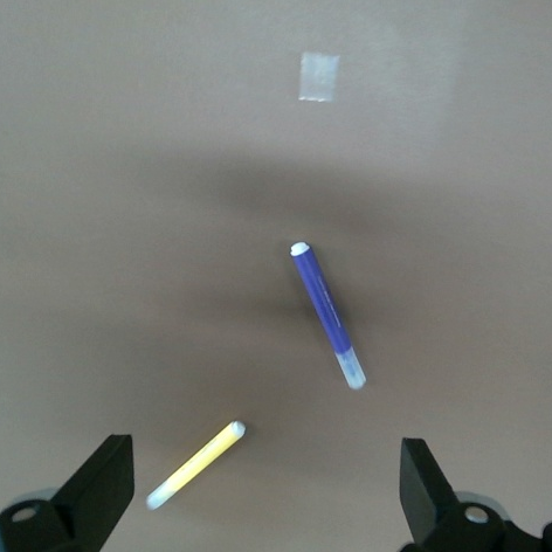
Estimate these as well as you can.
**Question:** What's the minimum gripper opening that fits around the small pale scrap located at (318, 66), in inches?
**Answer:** About 0.9 inches across.

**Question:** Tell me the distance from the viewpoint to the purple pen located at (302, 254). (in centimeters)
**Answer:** The camera is 34.9 centimeters from the purple pen located at (302, 254).

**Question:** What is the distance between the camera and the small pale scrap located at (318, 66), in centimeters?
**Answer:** It's about 30.8 centimeters away.

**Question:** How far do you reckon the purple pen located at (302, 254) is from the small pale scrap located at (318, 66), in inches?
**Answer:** Approximately 5.3 inches.

